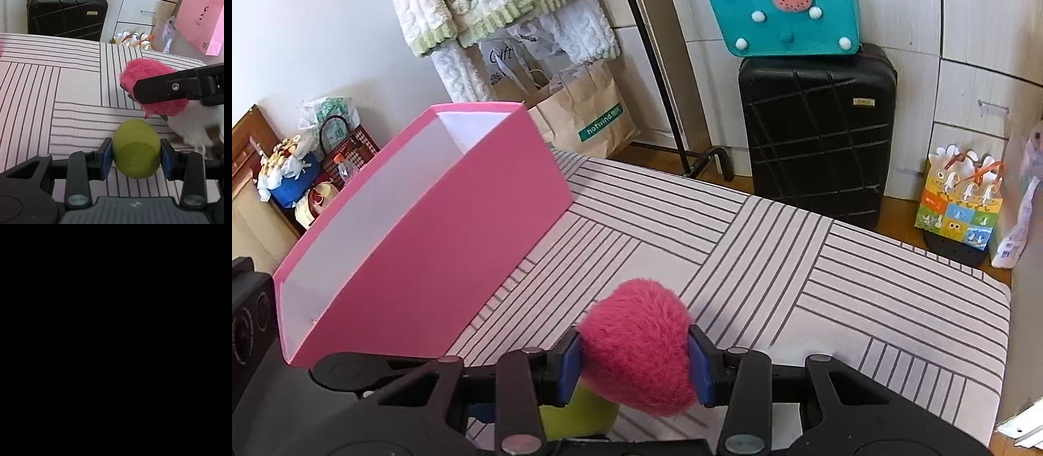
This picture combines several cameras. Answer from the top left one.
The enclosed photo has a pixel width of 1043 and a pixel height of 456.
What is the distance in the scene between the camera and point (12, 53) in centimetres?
24.9

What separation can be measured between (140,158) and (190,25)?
891mm

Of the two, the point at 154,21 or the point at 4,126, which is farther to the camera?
the point at 154,21

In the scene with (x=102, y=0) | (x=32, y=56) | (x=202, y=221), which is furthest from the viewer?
(x=102, y=0)

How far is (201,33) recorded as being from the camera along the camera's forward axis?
0.749 m

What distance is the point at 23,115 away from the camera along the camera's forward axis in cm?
19.9

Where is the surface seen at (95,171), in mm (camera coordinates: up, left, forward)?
(-33, 10, 105)

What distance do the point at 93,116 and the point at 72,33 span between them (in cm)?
71.0

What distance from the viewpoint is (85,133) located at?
8.03 inches

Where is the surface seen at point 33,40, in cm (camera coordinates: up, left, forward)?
(10.8, 12.5, 27.7)

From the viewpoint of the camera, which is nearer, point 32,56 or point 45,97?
point 45,97

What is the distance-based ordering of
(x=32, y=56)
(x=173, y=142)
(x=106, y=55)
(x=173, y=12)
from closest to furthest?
1. (x=173, y=142)
2. (x=32, y=56)
3. (x=106, y=55)
4. (x=173, y=12)

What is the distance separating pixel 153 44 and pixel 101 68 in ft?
3.259

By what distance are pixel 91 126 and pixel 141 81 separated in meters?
0.091

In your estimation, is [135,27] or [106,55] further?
[135,27]

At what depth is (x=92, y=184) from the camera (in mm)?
171

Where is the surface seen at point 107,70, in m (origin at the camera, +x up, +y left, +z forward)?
(0.057, 0.007, 0.271)

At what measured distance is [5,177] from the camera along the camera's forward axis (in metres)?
0.073

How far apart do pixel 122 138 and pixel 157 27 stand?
44.40 inches

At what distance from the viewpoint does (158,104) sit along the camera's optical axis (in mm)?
152

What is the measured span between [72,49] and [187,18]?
78.4 centimetres

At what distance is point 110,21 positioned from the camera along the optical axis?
1056 millimetres

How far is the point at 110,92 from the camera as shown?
0.247 meters
